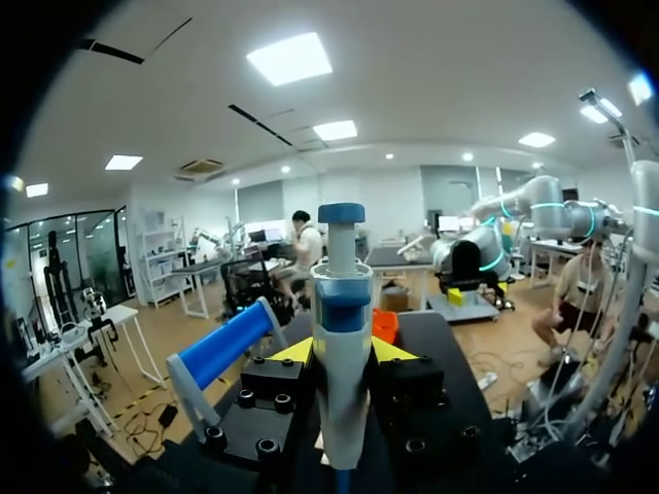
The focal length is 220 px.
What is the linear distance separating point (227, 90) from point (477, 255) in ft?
7.834

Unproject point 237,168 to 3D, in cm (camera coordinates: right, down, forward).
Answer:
(-220.6, -191.7, 408.8)

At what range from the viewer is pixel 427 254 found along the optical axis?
2.173 m

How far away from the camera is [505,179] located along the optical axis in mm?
4525

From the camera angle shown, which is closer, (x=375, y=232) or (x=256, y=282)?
(x=256, y=282)

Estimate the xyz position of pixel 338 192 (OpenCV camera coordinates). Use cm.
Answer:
(-3.0, -162.8, 542.1)

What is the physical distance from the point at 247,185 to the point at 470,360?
633.6 cm

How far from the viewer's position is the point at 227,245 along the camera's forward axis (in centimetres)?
299.9

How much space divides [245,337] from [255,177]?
536.8 cm

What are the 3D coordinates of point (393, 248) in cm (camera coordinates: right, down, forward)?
(74.4, -11.2, 293.2)

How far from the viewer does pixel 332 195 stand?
214.98 inches

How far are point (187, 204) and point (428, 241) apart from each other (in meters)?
5.873

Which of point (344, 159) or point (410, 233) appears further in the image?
point (410, 233)

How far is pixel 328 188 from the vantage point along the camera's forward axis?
5451mm

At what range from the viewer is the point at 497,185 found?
4.659 meters

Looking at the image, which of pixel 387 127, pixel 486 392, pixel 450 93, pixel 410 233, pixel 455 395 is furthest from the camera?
pixel 410 233

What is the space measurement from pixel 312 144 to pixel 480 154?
3.577 metres

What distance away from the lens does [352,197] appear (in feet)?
17.612

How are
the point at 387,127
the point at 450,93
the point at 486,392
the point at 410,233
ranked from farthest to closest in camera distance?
the point at 410,233
the point at 387,127
the point at 450,93
the point at 486,392

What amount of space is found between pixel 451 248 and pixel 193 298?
459.2 cm

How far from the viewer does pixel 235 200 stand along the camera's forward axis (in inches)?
246.44

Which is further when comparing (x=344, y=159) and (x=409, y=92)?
(x=344, y=159)

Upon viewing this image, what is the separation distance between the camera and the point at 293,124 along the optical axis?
2619 mm
